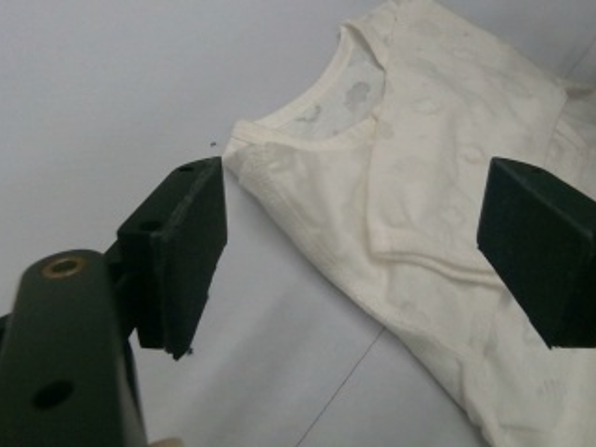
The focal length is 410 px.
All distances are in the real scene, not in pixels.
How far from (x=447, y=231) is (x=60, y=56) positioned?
0.225 meters

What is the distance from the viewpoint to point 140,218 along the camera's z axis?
0.080 meters

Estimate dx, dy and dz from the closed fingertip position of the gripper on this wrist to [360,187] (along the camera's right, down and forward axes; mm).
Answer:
(19, -14, 97)

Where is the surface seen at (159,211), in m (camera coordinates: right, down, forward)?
(-0.027, -0.002, 0.082)

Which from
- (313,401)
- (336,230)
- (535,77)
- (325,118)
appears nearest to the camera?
(313,401)

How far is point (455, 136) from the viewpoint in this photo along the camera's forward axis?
0.756 ft

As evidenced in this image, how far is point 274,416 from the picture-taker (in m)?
0.156

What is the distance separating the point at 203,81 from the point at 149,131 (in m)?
0.044

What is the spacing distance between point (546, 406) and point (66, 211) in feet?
0.744

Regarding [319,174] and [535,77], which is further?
[535,77]

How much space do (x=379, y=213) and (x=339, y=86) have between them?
89 mm

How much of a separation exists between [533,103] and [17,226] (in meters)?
0.294

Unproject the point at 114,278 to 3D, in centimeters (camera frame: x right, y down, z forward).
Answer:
(-3.4, 1.0, 7.8)

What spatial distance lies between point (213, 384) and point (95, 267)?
0.099 m

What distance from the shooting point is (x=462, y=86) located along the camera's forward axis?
0.251 meters

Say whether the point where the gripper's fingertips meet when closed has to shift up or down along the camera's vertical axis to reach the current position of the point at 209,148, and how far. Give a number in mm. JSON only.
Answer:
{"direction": "up", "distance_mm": 34}

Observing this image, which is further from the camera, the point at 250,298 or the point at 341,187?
the point at 341,187

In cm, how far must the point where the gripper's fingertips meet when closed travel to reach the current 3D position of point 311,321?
8.3

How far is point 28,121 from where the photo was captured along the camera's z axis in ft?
0.669

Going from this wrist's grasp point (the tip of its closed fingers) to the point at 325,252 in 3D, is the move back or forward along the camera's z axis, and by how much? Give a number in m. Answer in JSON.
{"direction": "forward", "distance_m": 0.072}

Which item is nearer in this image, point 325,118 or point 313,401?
point 313,401

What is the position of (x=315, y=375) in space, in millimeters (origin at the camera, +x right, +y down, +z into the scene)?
(7, 62, 165)

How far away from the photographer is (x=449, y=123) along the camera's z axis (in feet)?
0.769

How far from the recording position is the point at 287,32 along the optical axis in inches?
10.09

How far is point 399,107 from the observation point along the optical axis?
0.774 ft

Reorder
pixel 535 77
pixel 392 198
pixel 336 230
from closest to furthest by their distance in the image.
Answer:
pixel 336 230, pixel 392 198, pixel 535 77

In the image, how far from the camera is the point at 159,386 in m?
0.157
